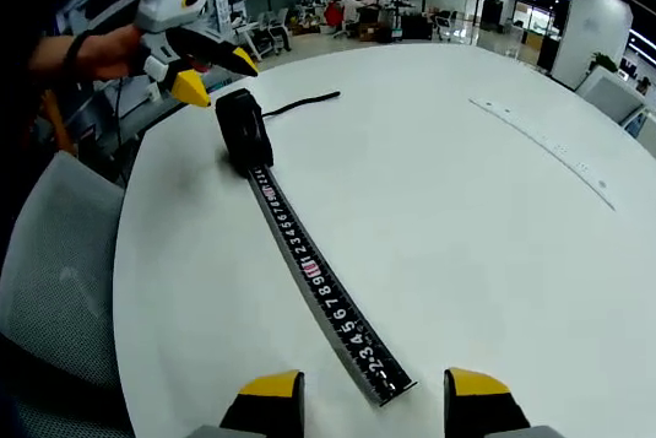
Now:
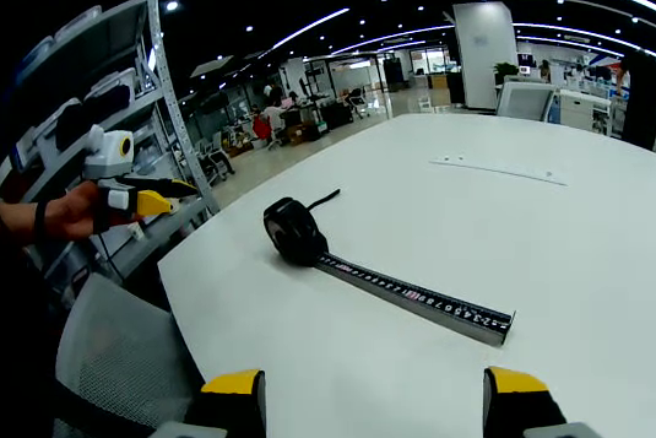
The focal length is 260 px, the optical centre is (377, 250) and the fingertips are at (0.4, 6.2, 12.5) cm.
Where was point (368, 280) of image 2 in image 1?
[279, 221]
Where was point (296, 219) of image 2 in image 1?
[246, 115]
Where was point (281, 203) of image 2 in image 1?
[237, 95]
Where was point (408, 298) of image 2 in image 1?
[303, 270]
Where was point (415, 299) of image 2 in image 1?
[308, 277]
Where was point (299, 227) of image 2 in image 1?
[248, 126]
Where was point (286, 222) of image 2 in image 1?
[237, 117]
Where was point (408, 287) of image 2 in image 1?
[314, 255]
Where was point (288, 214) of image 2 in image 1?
[242, 107]
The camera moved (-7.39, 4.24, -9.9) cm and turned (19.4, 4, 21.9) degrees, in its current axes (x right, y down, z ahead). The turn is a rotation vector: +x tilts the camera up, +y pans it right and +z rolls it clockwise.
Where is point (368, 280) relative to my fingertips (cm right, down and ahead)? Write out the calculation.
In image 1: (279, 221)
Lens distortion: small
Without the rotation = (279, 221) rotated by (-19.4, -4, -21.9) degrees = (266, 355)
Parallax in x = 266 - 368 = -102 px
Pixels from centre = 266 - 377 = -111 px
Depth = (focal length * move right - pixels from centre * move ahead) / parallax = (260 * (-7.39) - (-111) * (-9.9)) / (-102) = (-1921.4 - 1098.9) / (-102) = -3020.3 / (-102) = 29.6 cm
Right of the camera = (x - centre x) * depth / focal length = (368 - 377) * 29.6 / 260 = -1.0 cm
Down from the camera = (y - centre y) * depth / focal length = (280 - 250) * 29.6 / 260 = 3.4 cm
From the fingertips = (right, down, depth) - fingertips = (-1.0, 3.4, 29.6) - (0.4, 6.2, 12.5) = (-1.4, -2.8, 17.1) cm
Between the fingers? no
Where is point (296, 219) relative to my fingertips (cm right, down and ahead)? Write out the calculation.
In image 1: (246, 115)
Lens distortion: too large to triangulate
Depth by eye ~ 31.6 cm
Right of the camera ~ -10.3 cm
Down from the camera ~ -4.0 cm
From the fingertips = (right, down, depth) - fingertips = (-10.3, -4.0, 31.6) - (0.4, 6.2, 12.5) = (-10.7, -10.2, 19.1) cm
Between the fingers? no
